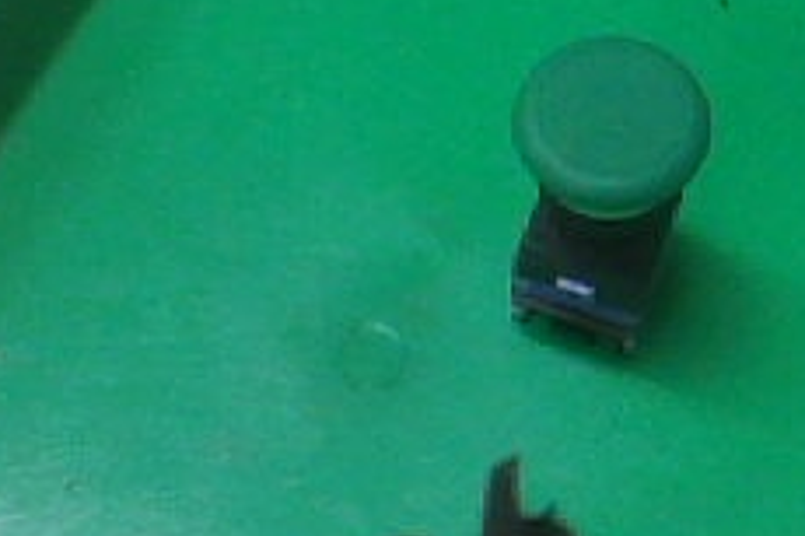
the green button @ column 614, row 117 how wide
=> 4 centimetres
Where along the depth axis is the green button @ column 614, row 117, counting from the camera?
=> It's about 33 centimetres away.
